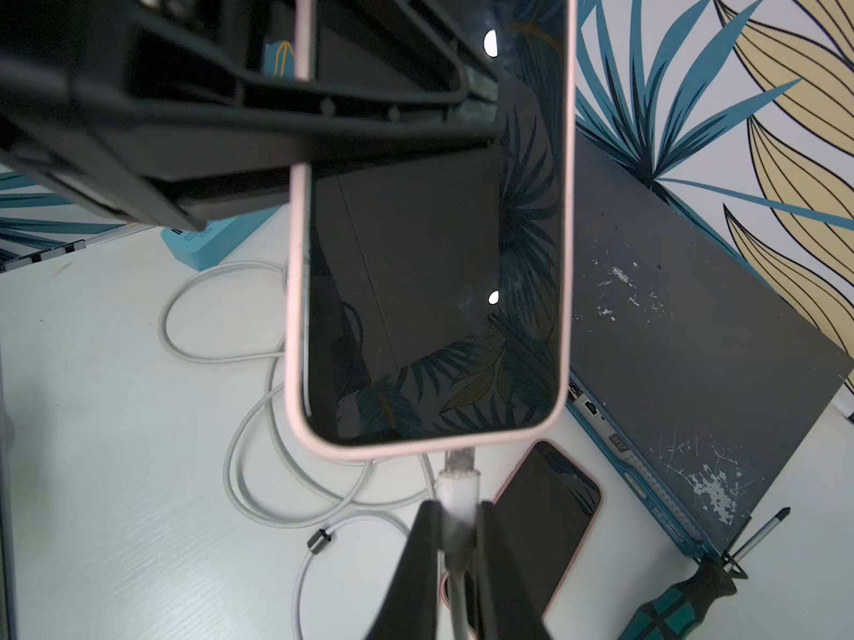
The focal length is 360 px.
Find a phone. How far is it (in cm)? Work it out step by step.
Location: (547, 500)
Opposite edges: (494, 502), (580, 547)
Apparent size = √((580 − 494)² + (547 − 502)²) = 97 px
True size ≈ 7.7 cm
Depth = focal length × true size / apparent size = 360 × 7.7 / 97 = 28.6 cm
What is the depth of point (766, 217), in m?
0.418
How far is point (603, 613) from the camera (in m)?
0.285
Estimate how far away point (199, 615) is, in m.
0.256
